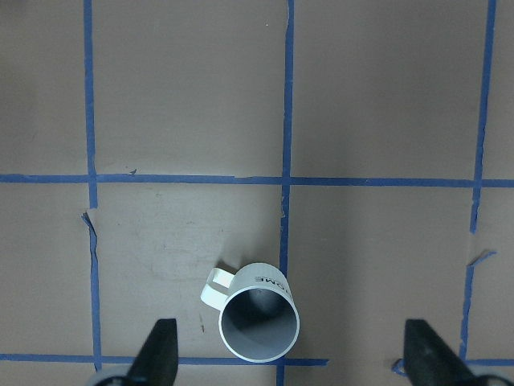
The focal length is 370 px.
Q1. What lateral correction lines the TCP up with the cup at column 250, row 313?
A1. It's 2 centimetres to the left.

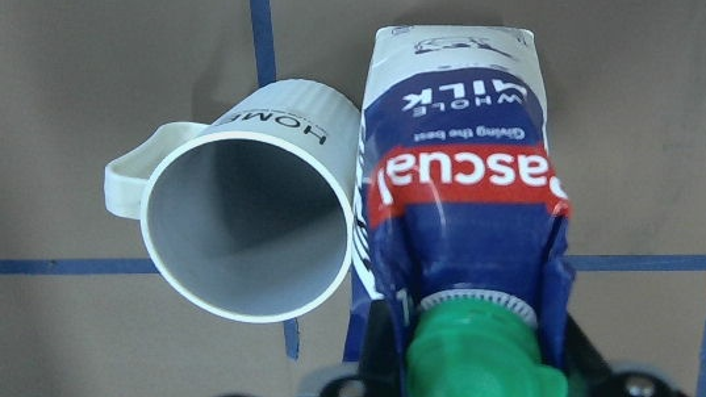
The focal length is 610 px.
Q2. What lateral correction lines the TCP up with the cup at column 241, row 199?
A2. It's 11 centimetres to the left.

